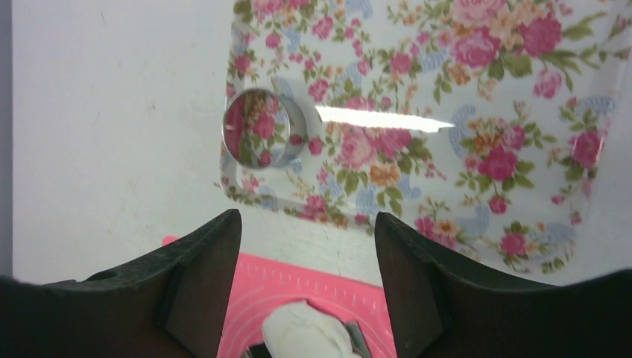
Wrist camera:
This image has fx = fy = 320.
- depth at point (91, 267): 0.45 m
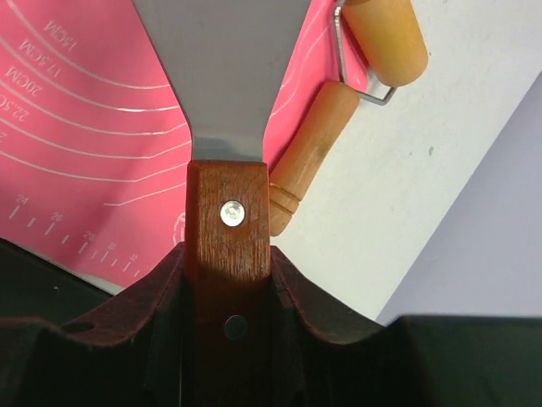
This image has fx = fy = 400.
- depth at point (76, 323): 0.07 m
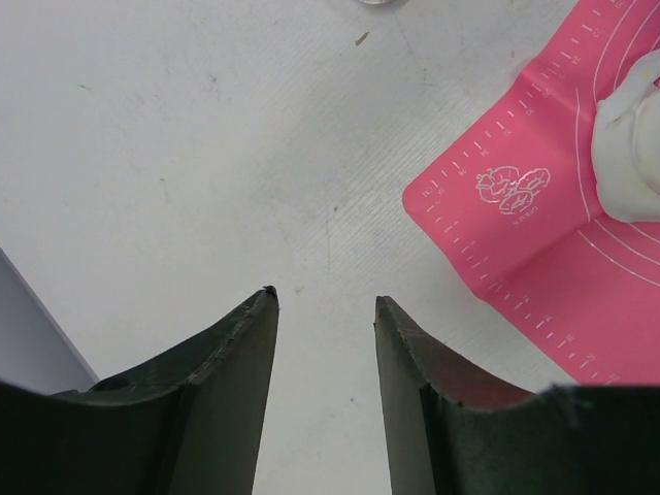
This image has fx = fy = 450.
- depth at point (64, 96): 0.41 m
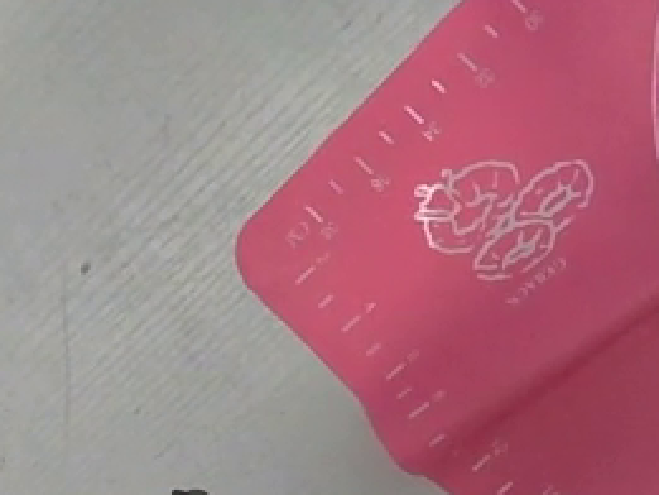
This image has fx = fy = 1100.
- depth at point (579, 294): 0.32 m
